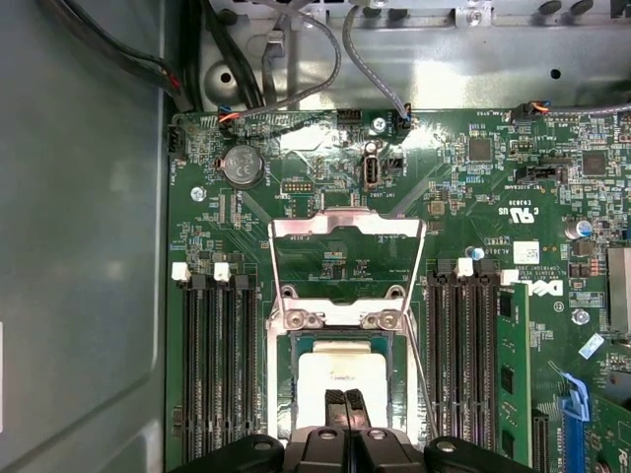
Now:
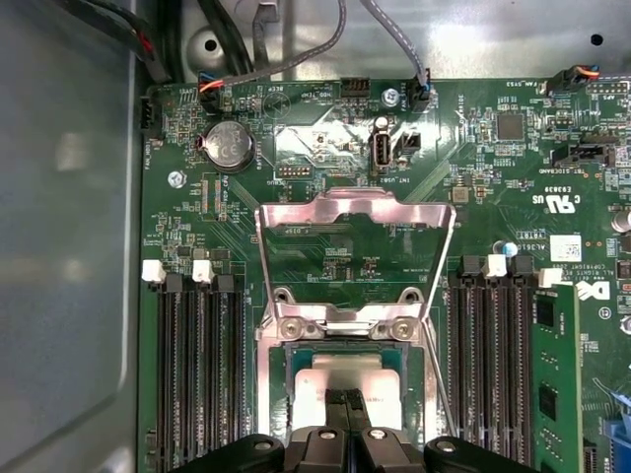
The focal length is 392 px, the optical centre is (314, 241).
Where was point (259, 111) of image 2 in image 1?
[268, 136]
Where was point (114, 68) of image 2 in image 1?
[148, 102]
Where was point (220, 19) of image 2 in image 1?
[233, 55]
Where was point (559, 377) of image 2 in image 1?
[515, 359]
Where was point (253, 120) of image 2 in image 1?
[263, 144]
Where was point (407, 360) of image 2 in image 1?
[392, 346]
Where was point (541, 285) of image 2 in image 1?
[502, 283]
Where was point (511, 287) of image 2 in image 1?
[478, 285]
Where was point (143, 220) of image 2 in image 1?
[169, 228]
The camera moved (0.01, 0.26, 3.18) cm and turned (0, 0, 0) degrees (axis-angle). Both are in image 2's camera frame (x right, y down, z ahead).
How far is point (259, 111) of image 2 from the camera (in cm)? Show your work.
Match in image 1: (268, 136)
Lens distortion: small
Without the rotation = (268, 136) rotated by (0, 0, 0) degrees = (268, 136)
Disparity in y = 136 - 111 = 25 px
Pixels from centre = 136 - 241 = -105 px
Depth = (focal length × move down - pixels from centre × move ahead) / disparity = (392 × 0.26 - (-105) × 3.18) / 25 = (101.92 - (-333.9)) / 25 = 435.82 / 25 = 17.4 cm
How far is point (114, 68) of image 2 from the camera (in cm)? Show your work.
Match in image 1: (148, 102)
Lens distortion: small
Without the rotation = (148, 102) rotated by (0, 0, 0) degrees = (148, 102)
Disparity in x = 148 - 114 = 34 px
Pixels from centre = 148 - 314 = -166 px
Depth = (focal length × move right - pixels from centre × move ahead) / disparity = (392 × 0.01 - (-166) × 3.18) / 34 = (3.92 - (-527.88)) / 34 = 531.8 / 34 = 15.6 cm
